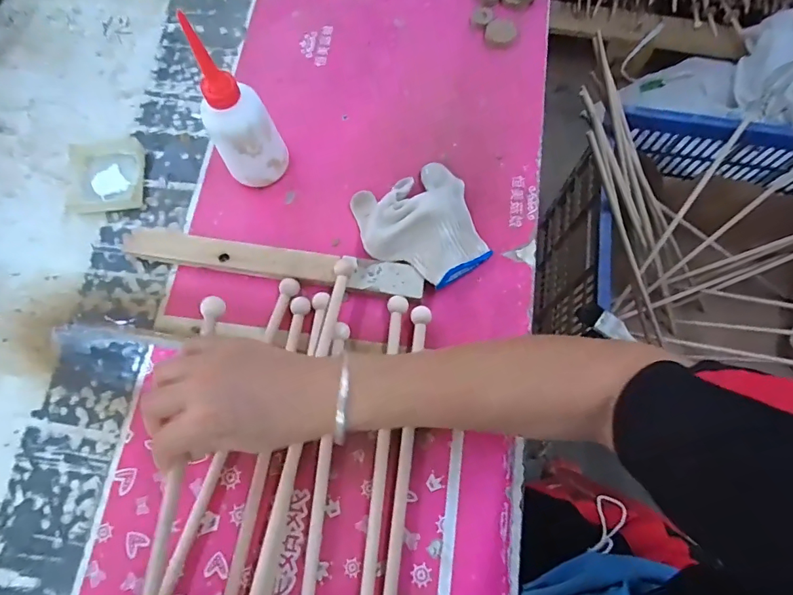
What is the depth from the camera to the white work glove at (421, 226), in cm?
43.9
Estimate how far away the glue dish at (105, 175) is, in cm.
48.1
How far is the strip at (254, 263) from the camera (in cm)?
44.1
